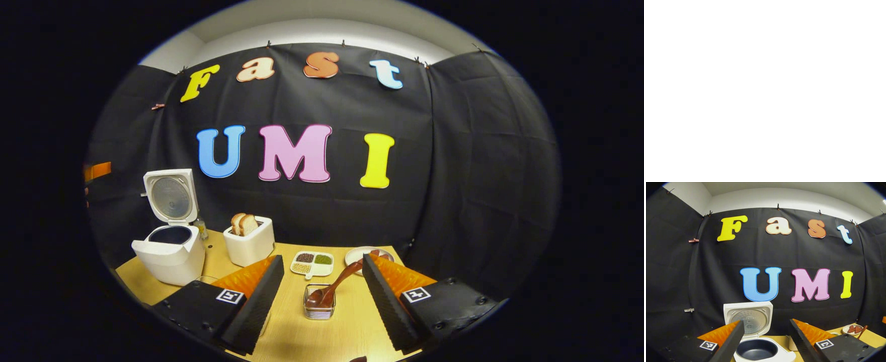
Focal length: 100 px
depth at the dark inner pot at pixel 756,349: 41.3 centimeters
shallower of point 826,327 and point 696,258: point 826,327
the dark inner pot at pixel 756,349 → point 809,315 length: 51.5 centimeters
point 809,315 depth from viewpoint: 71.4 centimeters
3D distance between point 778,203 and point 826,327: 151.2 centimeters
camera depth of point 739,229: 85.2 centimeters
